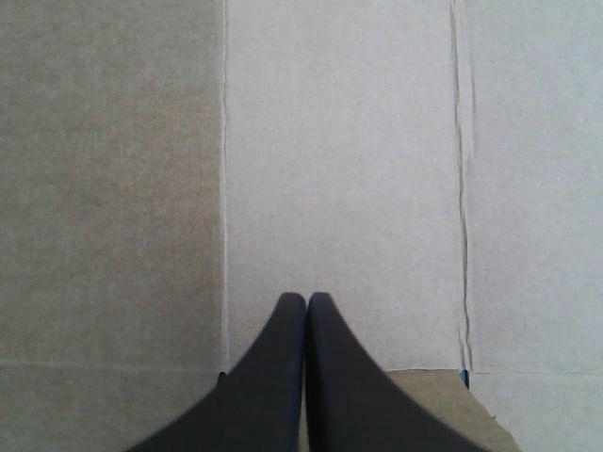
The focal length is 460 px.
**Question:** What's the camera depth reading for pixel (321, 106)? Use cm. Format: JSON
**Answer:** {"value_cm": 20.1}

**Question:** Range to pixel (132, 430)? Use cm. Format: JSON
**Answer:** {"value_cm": 20.0}

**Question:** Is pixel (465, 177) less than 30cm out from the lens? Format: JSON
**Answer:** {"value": true}

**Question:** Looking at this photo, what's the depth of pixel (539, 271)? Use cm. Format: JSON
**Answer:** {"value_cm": 19.2}

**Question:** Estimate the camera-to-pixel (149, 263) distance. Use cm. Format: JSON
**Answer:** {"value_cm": 20.3}

